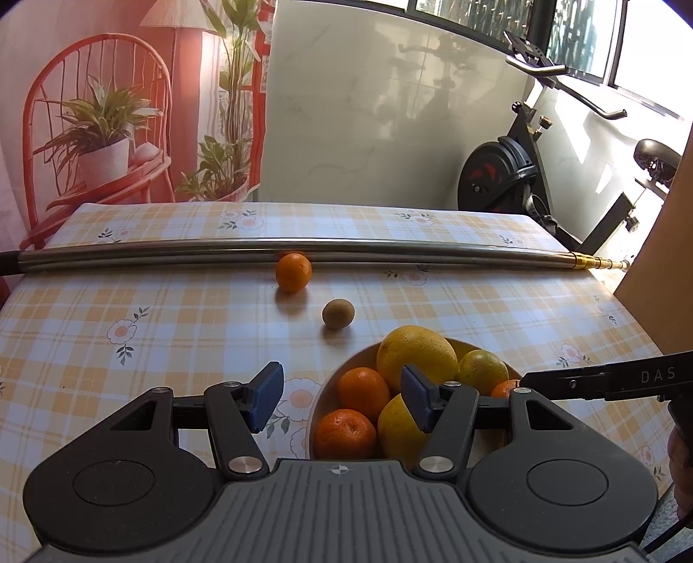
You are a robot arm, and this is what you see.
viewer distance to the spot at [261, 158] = 46.1 inches
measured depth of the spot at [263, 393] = 4.1 inches
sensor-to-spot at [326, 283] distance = 13.5 inches
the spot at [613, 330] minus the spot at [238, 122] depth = -22.3 inches
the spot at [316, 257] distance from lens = 14.0 inches
